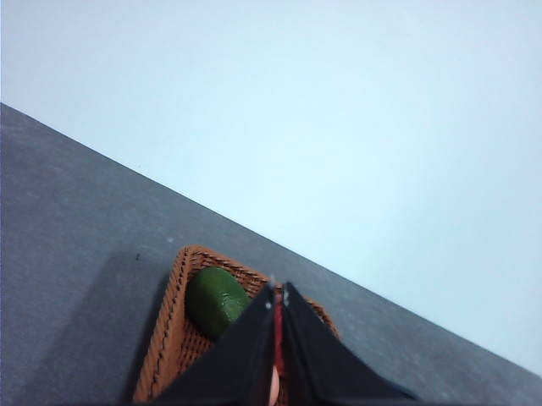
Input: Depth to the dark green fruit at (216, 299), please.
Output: 37.1 centimeters
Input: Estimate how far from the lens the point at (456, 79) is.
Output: 71.8 centimeters
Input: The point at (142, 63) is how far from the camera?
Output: 64.3 centimeters
